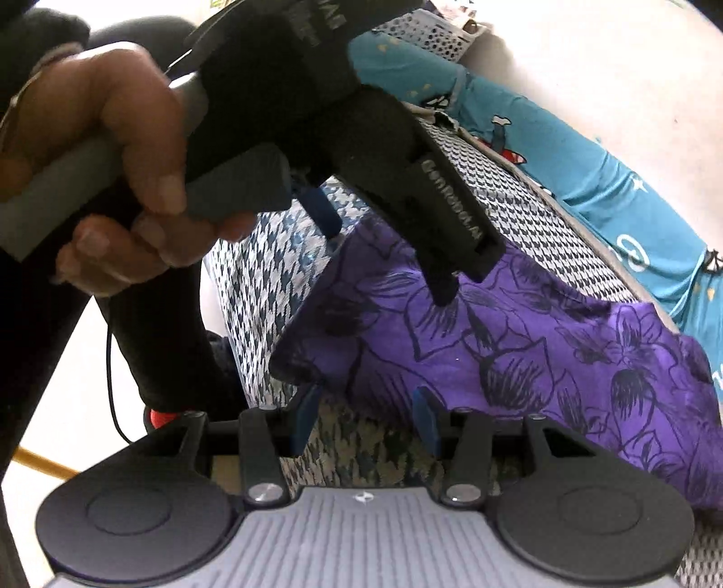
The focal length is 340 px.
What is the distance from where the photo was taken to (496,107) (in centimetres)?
64.4

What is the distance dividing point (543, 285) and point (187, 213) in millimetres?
292

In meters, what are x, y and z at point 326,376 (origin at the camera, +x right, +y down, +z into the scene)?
(-0.021, 0.033, 0.175)

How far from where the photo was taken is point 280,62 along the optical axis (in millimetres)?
83

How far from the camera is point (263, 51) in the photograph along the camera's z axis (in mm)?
79

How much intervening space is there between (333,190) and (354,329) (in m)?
0.162

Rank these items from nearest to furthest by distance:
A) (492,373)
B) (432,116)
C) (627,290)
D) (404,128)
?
1. (404,128)
2. (492,373)
3. (627,290)
4. (432,116)

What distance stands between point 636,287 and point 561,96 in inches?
19.80

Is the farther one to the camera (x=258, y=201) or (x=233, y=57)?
(x=258, y=201)

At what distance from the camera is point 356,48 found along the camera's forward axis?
522 mm

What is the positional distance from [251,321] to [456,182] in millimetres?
249

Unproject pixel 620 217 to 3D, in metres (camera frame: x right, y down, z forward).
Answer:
(0.468, -0.177, 0.473)

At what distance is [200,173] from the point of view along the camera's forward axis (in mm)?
106

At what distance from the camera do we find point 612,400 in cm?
20.5

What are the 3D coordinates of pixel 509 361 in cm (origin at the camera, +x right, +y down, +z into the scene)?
(9.0, 3.0, 19.7)

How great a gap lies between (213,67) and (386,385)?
162 millimetres

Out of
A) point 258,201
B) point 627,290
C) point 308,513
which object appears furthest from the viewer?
point 627,290

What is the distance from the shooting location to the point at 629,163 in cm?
50.3

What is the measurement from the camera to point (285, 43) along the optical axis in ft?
0.256

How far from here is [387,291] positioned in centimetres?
20.9

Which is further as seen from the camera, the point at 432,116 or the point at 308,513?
the point at 432,116

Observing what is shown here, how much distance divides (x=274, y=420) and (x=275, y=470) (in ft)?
0.094

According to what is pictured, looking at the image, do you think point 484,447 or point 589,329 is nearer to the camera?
point 484,447
